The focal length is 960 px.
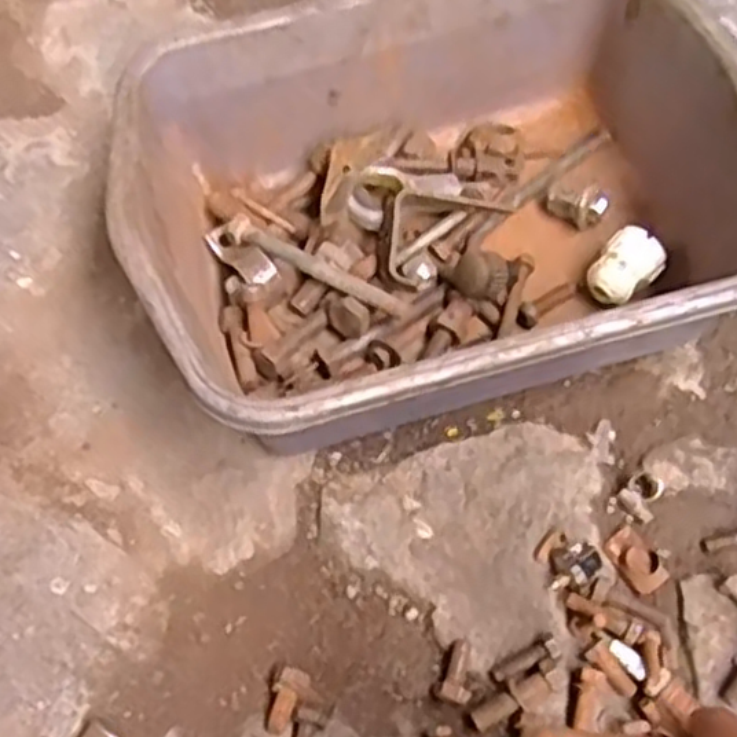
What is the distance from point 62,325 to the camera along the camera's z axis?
2.053 ft

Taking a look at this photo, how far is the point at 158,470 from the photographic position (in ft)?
1.888

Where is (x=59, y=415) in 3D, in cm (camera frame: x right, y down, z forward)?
(-19.0, 3.0, 59.4)

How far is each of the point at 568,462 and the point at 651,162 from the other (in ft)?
0.658

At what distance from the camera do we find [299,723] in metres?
0.489

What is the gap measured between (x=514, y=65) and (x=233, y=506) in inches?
13.24

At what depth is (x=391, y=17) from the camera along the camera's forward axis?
0.584 m

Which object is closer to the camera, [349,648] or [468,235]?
[349,648]

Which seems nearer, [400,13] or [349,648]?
[349,648]

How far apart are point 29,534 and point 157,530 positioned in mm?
72

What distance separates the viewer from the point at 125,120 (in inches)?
21.42

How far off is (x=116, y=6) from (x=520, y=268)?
0.393 meters

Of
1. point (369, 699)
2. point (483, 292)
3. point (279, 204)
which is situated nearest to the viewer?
point (369, 699)

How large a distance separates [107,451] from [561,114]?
0.372 metres

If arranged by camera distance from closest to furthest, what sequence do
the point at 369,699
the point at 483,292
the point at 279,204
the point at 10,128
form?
the point at 369,699, the point at 483,292, the point at 279,204, the point at 10,128

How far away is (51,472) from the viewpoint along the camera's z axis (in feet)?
1.885

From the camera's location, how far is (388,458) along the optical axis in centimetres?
57.2

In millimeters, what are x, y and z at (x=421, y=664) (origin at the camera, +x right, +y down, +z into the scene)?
(29, 162, 512)

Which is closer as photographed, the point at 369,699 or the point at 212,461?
the point at 369,699

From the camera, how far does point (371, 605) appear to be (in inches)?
20.84

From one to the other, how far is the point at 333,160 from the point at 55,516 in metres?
0.272

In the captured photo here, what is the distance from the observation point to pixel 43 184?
68.3 cm

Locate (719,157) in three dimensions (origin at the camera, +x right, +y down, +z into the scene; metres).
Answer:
(0.194, -0.116, 0.537)
